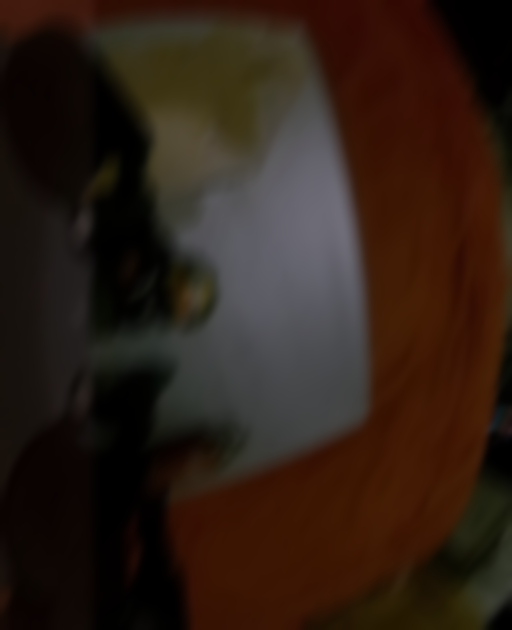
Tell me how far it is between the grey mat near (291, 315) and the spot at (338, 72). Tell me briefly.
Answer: Somewhere around 276 mm.
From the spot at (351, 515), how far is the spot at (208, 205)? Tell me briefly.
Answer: Roughly 415 mm.
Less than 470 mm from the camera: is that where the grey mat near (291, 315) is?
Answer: yes
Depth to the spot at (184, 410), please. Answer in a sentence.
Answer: I'd estimate 185 mm.
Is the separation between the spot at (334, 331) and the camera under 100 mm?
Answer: no
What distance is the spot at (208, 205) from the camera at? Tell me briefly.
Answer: Estimated at 172 mm.
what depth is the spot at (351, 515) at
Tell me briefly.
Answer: 323 mm, roughly.
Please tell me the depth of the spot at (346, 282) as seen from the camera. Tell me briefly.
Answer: Looks like 219 mm.
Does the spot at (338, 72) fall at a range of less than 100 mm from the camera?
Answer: no
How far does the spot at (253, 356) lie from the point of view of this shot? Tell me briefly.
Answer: Roughly 199 mm from the viewpoint.
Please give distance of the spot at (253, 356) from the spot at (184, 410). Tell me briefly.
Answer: About 60 mm apart.
